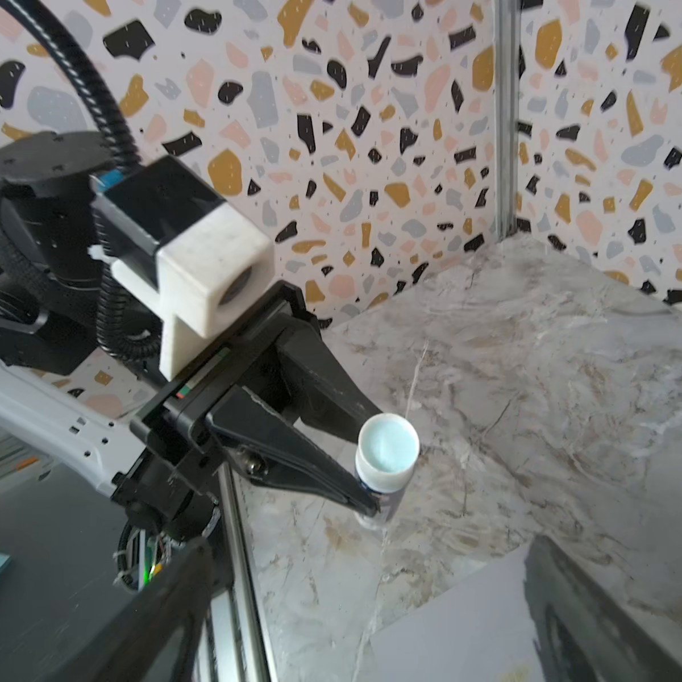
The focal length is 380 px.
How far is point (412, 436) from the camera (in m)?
0.148
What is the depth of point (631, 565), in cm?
38.1
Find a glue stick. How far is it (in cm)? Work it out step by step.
Location: (387, 450)
Opposite edges: (355, 464), (410, 478)
Size in the image = sqrt((410 - 355)**2 + (478 - 464)**2) = 57 px
Actual size ~ 2.1 cm
Depth = focal length * actual size / size in the image = 380 * 2.1 / 57 = 14.0 cm
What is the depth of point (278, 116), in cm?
62.0
